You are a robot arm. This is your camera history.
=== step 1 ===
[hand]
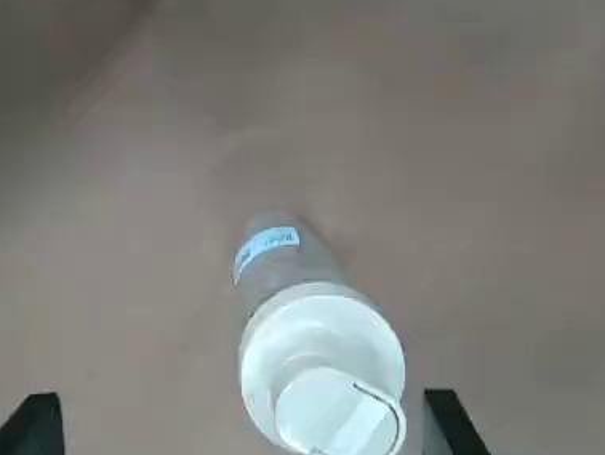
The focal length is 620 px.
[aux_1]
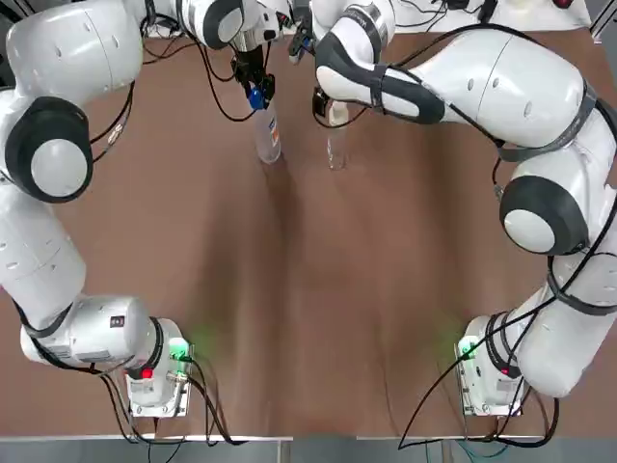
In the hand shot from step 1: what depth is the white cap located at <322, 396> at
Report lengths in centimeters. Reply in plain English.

From where the picture was taken, the white cap located at <322, 396> is about 19.1 centimetres away.

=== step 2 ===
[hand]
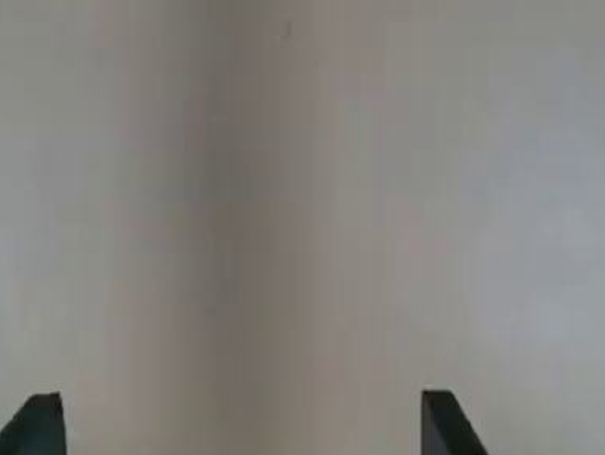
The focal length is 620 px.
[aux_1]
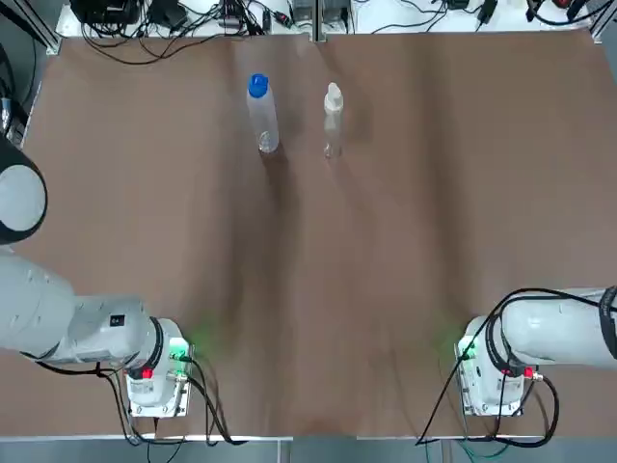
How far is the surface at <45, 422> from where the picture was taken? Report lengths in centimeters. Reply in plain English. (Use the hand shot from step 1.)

Measured from the camera, the surface at <45, 422> is 13.1 centimetres away.

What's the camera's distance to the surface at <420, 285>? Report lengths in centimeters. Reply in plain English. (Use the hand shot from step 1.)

The surface at <420, 285> sits 46.1 centimetres from the camera.

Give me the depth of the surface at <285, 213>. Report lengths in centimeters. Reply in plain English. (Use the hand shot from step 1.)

The photo places the surface at <285, 213> at a depth of 44.0 centimetres.

